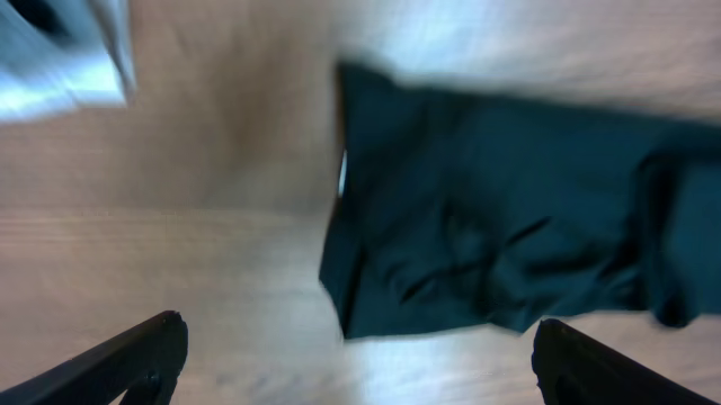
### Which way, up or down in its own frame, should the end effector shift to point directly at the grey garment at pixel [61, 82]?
For pointing at the grey garment at pixel [61, 82], the required vertical shift in the end effector's frame is up.

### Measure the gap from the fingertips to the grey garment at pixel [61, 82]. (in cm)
The fingertips are 24.7 centimeters from the grey garment at pixel [61, 82].

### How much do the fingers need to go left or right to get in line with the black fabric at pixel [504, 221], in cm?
Approximately 11.0 centimeters right.

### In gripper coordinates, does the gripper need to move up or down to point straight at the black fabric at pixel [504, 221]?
In the end effector's frame, pointing straight at the black fabric at pixel [504, 221] requires the gripper to move down.

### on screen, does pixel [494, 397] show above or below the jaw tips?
In the photo, pixel [494, 397] is below the jaw tips.

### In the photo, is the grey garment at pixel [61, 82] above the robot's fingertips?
Yes.

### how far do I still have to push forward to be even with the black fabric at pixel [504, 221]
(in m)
That'd be 0.175 meters.

